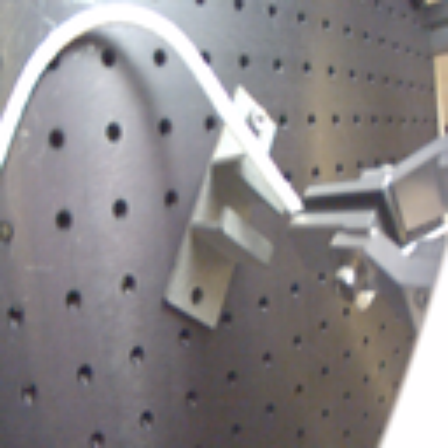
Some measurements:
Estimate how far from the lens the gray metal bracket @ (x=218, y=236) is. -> approximately 15.5 cm
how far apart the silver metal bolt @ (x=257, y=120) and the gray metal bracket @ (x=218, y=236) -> approximately 5.5 cm
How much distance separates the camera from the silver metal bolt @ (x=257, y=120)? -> approximately 18.3 cm
